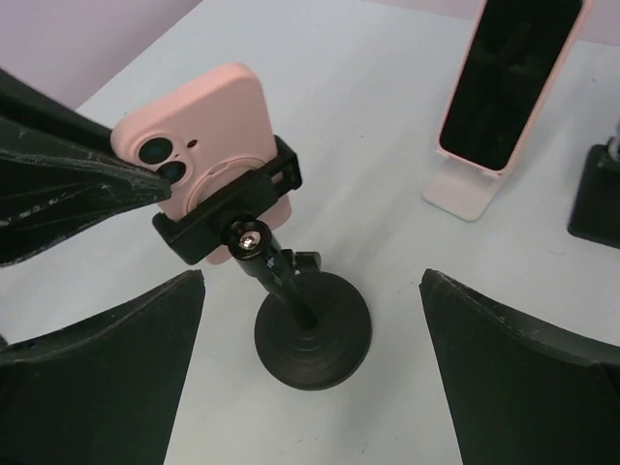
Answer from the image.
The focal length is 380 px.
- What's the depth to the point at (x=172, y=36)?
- 698 mm
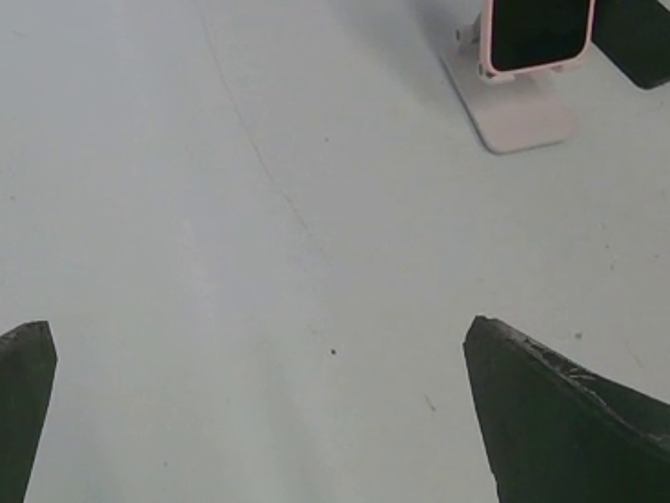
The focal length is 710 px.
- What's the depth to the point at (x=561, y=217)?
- 492 mm
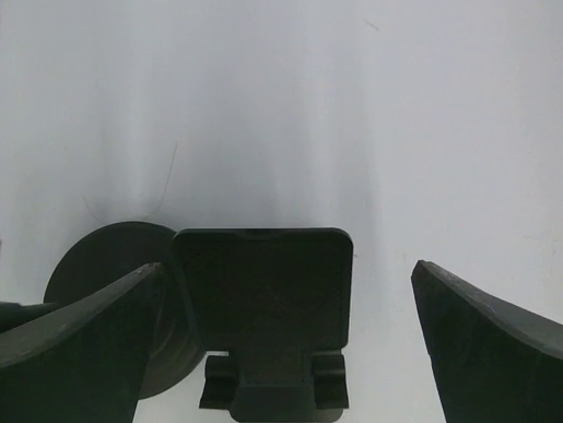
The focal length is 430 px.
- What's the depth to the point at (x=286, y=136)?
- 291 mm
